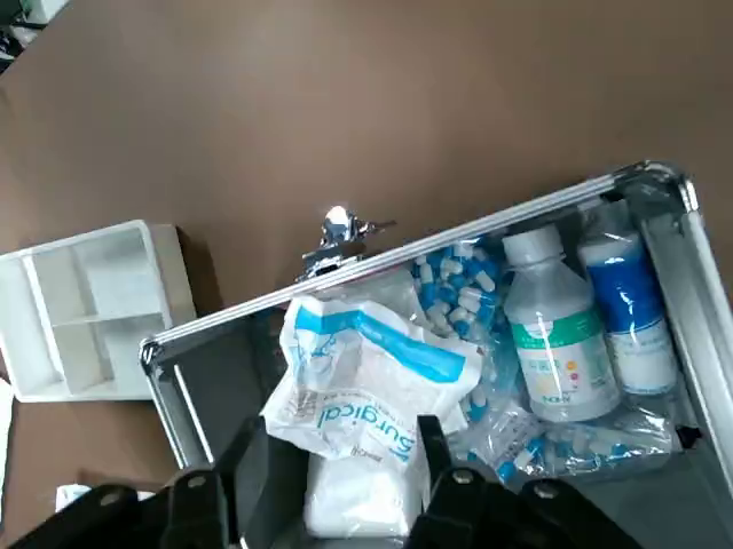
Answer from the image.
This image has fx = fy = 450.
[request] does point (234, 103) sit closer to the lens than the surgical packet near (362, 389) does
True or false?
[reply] False
